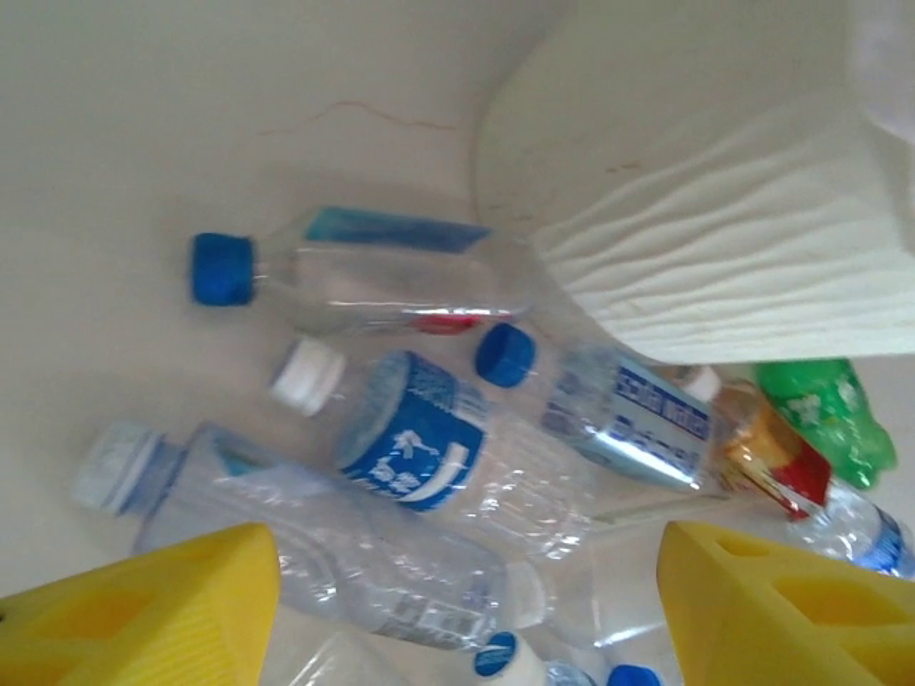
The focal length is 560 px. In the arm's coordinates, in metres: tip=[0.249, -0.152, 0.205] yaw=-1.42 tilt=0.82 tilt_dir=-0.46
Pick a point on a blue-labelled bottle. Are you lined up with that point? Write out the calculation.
Blue-labelled bottle: pixel (416, 436)
Spot straight below the gripper: (269, 495)
Gap right in the picture ≈ 0.053 m
Gap up in the picture ≈ 0.022 m
Picture right, in the arm's axes = (cos(yaw), sin(yaw)) = (cos(-1.42), sin(-1.42)) = (0.150, -0.989)
Picture up, in the arm's axes = (-sin(yaw), cos(yaw)) = (0.989, 0.150)
Move = gap right · picture right + gap up · picture up = 0.053 · (0.150, -0.989) + 0.022 · (0.989, 0.150) = (0.030, -0.049) m
Goal = tip + move = (0.249, -0.152) + (0.030, -0.049) = (0.279, -0.201) m
Distance to move = √(0.030² + (-0.049)²) = 0.057 m
Lined up (within 0.02 m)? 0.057 ≥ 0.02, so no
